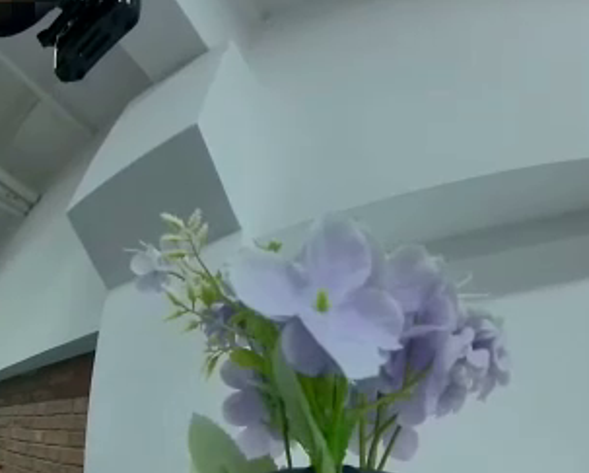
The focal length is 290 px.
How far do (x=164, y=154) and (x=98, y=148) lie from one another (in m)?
1.574

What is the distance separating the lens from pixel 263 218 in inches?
22.07

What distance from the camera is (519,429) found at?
0.977ft

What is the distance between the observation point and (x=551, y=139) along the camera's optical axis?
16.34 inches

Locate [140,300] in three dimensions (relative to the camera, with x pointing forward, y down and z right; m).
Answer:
(0.564, 0.116, -0.314)

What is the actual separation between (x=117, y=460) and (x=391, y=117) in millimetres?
829

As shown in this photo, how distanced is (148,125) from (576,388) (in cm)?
96.6

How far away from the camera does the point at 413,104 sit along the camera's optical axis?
23.68 inches

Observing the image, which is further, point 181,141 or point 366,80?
point 366,80

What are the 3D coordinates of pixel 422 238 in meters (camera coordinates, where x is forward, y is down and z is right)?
(0.555, -0.005, 0.251)

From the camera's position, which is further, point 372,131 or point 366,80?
point 366,80

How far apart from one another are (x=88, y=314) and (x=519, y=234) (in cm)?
108.8

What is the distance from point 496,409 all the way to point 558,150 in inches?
17.62

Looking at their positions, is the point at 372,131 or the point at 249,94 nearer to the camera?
the point at 372,131

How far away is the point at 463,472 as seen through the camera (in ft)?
0.971

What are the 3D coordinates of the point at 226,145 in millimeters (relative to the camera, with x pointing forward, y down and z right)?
(588, -179, -131)

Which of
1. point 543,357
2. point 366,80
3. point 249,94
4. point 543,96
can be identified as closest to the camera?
point 543,357

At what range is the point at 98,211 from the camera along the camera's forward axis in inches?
23.65

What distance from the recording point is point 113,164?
2.022 ft

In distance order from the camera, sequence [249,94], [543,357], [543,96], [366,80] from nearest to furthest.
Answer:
[543,357] < [543,96] < [366,80] < [249,94]

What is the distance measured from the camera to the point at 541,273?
0.428 m

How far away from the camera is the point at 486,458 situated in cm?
29.4

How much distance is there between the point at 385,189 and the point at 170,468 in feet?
1.805
